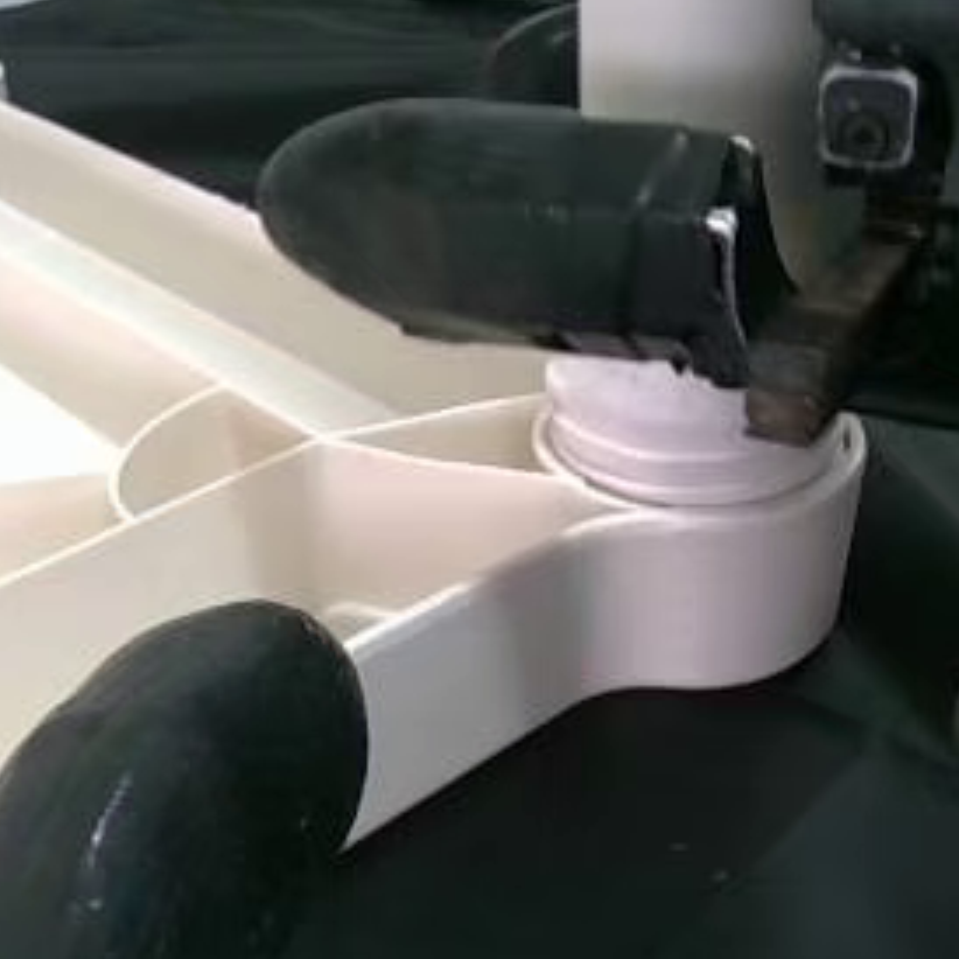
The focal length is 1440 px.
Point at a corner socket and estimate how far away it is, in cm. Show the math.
Pixel: (701, 467)
Endpoints: (544, 403), (813, 480)
Size in the image = √((813 - 544)² + (480 - 403)²) = 280 px
Physical size ≈ 4.1 cm
Depth = focal length × physical size / size in the image = 1440 × 4.1 / 280 = 21.1 cm
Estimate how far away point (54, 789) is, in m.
0.07
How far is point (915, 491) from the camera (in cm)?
27.0
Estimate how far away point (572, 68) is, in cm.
20.6
